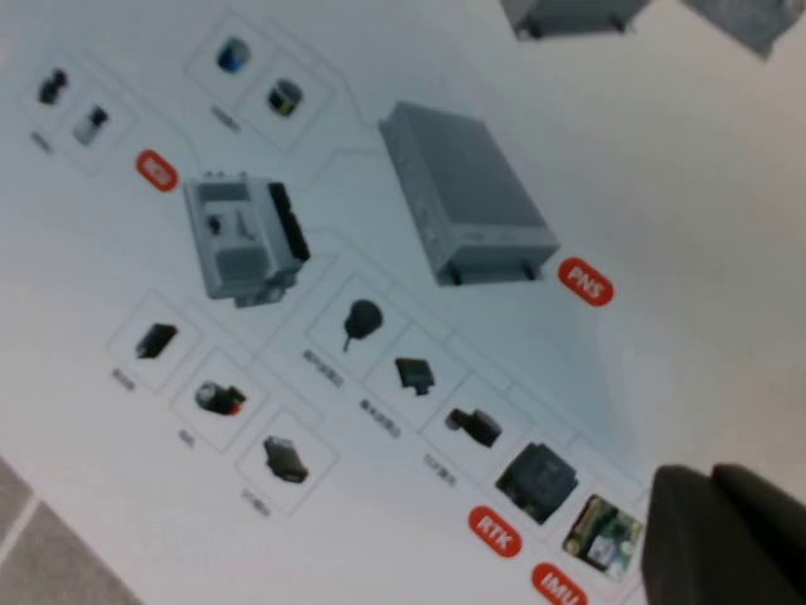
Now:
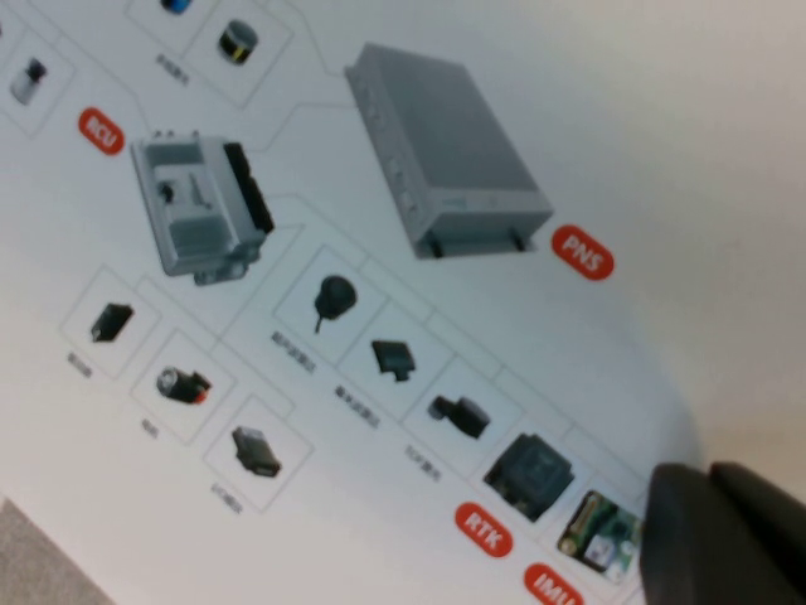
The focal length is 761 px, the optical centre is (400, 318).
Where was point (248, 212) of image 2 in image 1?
[287, 243]
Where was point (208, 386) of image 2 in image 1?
[243, 399]
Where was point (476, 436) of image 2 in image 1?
[489, 445]
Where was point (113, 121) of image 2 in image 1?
[169, 162]
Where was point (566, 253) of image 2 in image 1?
[570, 282]
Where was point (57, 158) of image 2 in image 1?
[114, 193]
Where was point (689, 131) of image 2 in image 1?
[676, 180]
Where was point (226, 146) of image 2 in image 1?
[270, 186]
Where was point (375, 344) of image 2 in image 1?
[399, 362]
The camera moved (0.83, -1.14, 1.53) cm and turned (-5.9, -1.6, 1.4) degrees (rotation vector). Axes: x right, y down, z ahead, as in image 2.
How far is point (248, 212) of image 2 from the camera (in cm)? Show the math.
In image 1: (287, 243)
Lens distortion: small
Corrected for the turn = (287, 243) rotated by (5.9, 1.6, -1.4) degrees = (304, 166)
Shift in x = 304 − 248 = 56 px
Pixels from centre = 304 − 400 = -96 px
Depth = (focal length × move right − pixels from centre × move ahead) ÷ shift = (761 × 0.83 − (-96) × 1.53) ÷ 56 = (631.63 − (-146.88)) ÷ 56 = 778.51 ÷ 56 = 13.9 cm
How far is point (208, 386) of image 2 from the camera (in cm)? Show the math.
In image 1: (243, 399)
Lens distortion: small
Corrected for the turn = (243, 399) rotated by (5.9, 1.6, -1.4) degrees = (267, 324)
Shift in y = 324 − 386 = -62 px
Pixels from centre = 324 − 318 = 6 px
Depth = (focal length × move down − pixels from centre × move ahead) ÷ shift = (761 × (-1.14) − 6 × 1.53) ÷ (-62) = (-867.54 − 9.18) ÷ (-62) = -876.72 ÷ (-62) = 14.1 cm
